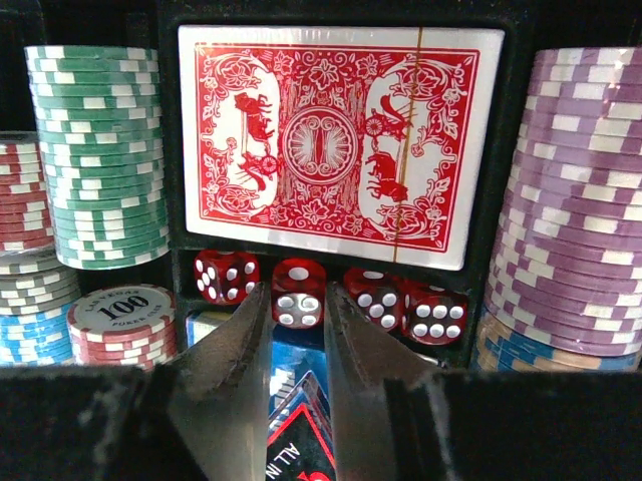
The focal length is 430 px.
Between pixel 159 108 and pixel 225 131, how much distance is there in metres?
0.023

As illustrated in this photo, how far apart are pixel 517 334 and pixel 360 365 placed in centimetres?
5.3

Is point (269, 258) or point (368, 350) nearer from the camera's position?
point (368, 350)

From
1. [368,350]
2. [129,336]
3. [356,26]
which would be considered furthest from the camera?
[129,336]

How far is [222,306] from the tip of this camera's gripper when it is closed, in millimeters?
29

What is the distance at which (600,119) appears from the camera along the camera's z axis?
3.63 inches

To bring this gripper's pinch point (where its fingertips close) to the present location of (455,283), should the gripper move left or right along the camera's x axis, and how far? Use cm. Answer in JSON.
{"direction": "right", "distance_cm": 4.8}

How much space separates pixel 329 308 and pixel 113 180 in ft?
0.249

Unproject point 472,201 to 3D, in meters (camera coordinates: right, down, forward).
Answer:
(0.042, -0.011, 0.122)

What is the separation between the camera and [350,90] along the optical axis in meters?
0.120

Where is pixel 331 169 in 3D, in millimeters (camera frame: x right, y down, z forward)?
(3, -21, 128)

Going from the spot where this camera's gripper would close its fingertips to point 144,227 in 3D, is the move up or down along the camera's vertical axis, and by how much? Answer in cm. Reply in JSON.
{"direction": "up", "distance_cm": 2.2}

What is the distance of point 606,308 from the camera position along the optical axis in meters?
0.101

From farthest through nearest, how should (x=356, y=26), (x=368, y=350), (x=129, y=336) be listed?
(x=129, y=336), (x=356, y=26), (x=368, y=350)

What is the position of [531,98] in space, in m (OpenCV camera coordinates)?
(0.050, -0.034, 0.106)

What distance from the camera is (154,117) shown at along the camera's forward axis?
132 mm

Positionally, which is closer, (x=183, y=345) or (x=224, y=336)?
(x=224, y=336)

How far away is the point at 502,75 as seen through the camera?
111 mm

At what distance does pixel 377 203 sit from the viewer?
128mm

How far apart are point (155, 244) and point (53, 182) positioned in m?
0.036

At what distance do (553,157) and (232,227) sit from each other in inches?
3.69

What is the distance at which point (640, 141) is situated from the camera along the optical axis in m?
0.089

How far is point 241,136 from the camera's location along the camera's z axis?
0.132 m

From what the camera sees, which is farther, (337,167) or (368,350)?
(337,167)

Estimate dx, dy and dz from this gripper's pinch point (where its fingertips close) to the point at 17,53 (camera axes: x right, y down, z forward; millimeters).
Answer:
(-105, -88, 5)

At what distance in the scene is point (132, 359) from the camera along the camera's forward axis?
15.0cm
